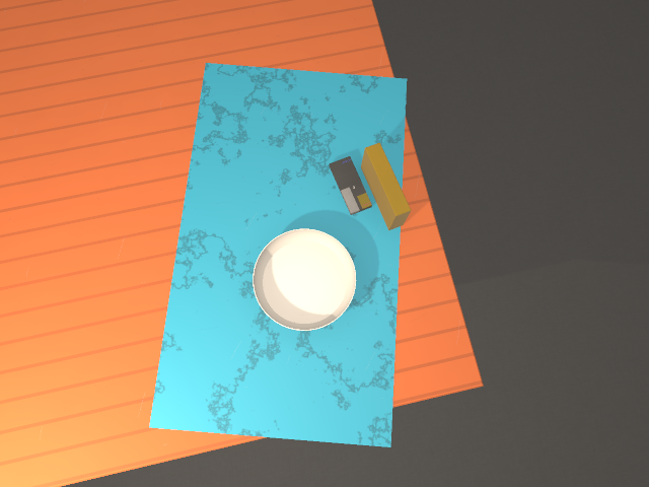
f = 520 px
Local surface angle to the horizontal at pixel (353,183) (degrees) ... 0
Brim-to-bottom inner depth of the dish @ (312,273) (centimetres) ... 2.4
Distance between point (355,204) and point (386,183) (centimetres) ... 7.5
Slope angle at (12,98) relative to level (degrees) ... 0
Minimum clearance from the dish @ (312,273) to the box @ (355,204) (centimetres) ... 5.2
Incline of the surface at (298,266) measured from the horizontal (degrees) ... 0
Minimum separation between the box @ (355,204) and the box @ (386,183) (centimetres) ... 1.0
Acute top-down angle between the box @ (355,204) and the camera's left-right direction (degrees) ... 68
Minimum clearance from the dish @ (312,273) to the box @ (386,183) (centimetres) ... 7.5
